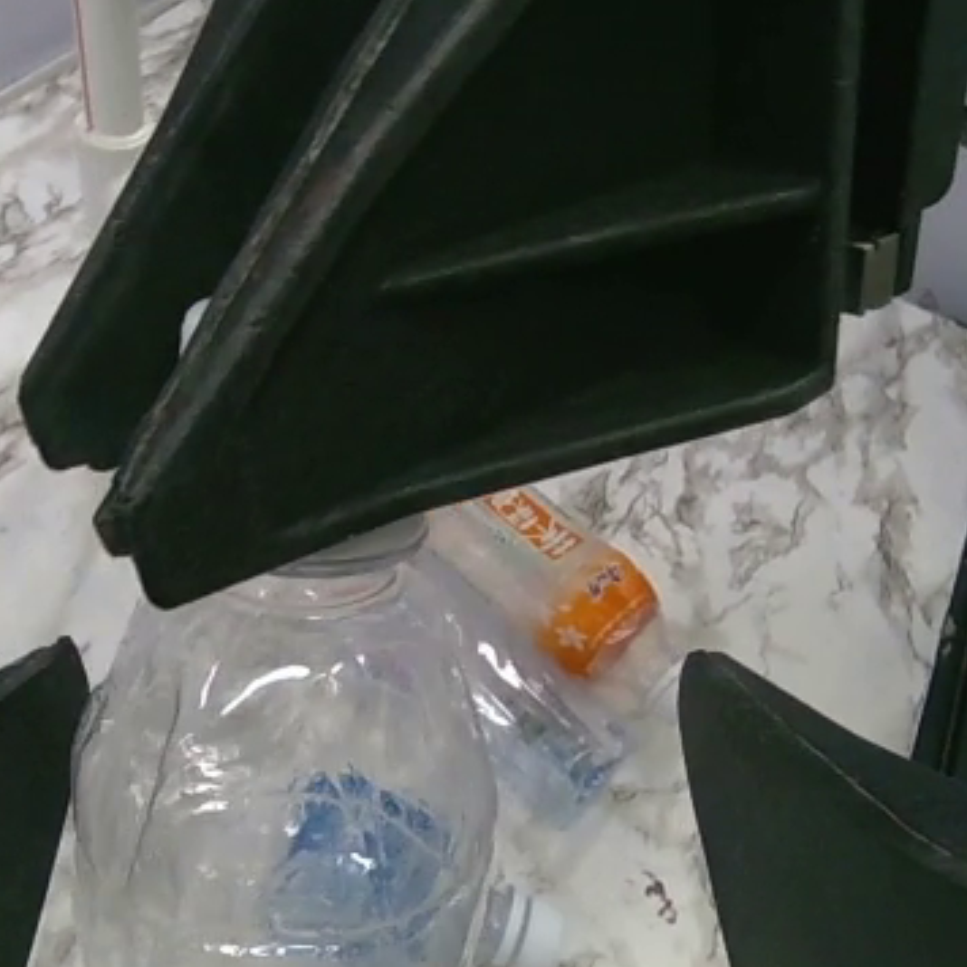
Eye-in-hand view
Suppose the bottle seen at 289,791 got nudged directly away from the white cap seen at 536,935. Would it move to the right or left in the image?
Left.
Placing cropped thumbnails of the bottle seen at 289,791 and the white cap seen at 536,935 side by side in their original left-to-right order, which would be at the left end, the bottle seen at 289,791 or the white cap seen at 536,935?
The bottle.
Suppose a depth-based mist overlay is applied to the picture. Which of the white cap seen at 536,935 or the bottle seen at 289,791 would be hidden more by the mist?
The white cap.
